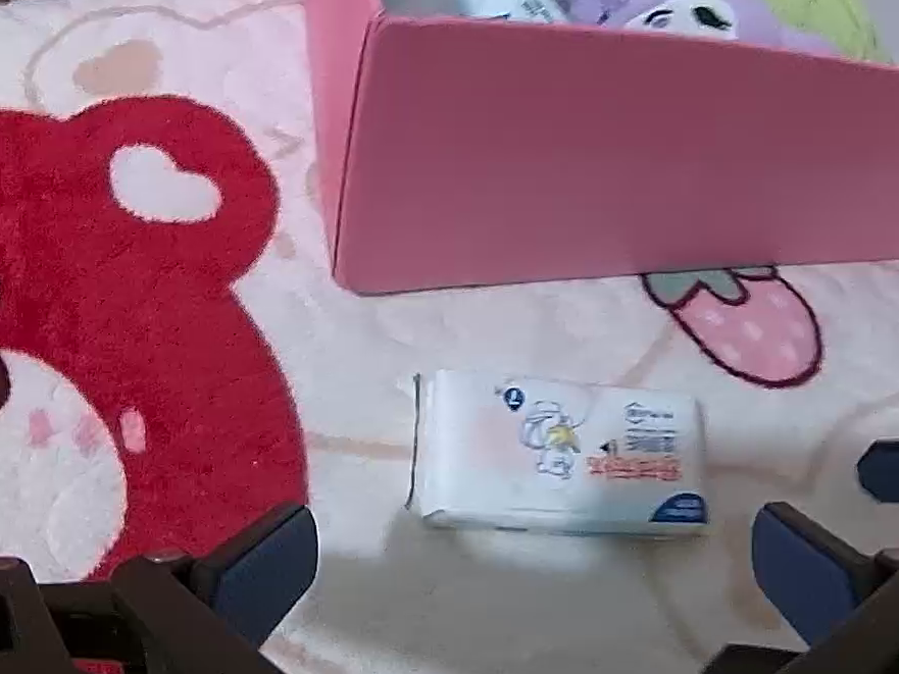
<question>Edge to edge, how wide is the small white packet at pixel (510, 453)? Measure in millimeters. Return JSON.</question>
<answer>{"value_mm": 42}</answer>
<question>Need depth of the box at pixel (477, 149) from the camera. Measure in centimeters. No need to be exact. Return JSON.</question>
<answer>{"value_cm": 18}</answer>
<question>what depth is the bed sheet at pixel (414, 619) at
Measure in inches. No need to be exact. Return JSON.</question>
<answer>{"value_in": 7}</answer>
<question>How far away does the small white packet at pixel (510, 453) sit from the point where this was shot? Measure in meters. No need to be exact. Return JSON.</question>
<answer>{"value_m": 0.20}</answer>
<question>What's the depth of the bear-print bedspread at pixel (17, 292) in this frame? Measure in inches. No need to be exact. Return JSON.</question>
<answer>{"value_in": 8}</answer>
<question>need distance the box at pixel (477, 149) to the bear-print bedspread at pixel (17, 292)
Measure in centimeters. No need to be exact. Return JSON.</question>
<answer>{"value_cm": 15}</answer>
